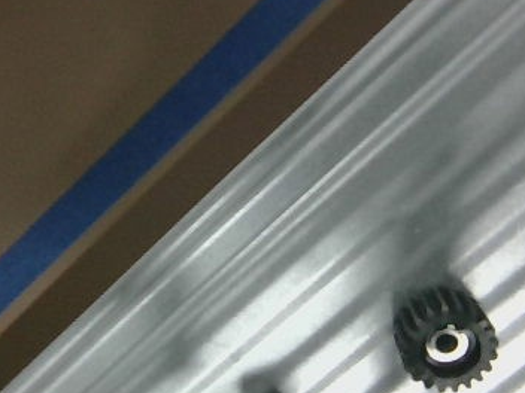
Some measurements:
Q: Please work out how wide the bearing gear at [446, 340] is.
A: Something like 0.8 in.
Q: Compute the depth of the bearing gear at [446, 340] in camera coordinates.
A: It's about 6.2 in away.
